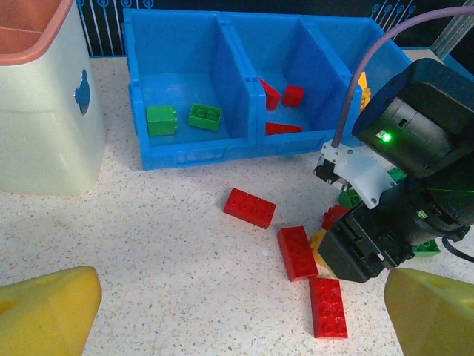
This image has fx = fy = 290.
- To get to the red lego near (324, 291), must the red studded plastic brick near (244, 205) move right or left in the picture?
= right
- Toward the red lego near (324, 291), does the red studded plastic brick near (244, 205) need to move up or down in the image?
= down
